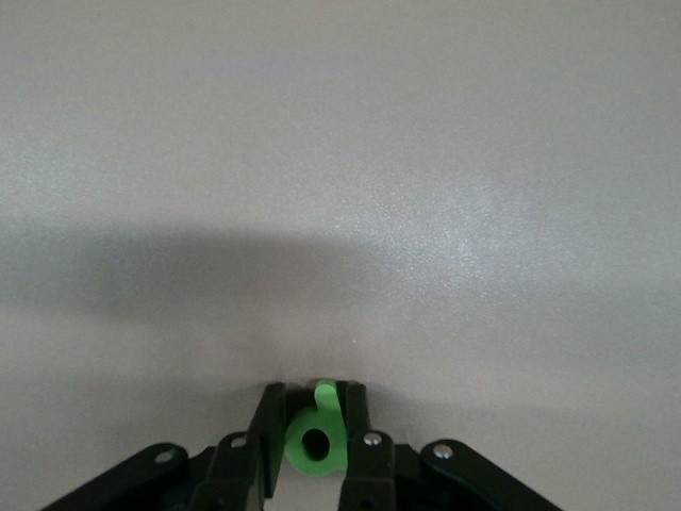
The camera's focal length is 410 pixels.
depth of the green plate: Not visible
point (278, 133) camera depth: 15.6 centimetres
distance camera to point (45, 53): 15.1 centimetres
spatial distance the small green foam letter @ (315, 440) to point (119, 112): 14.2 centimetres
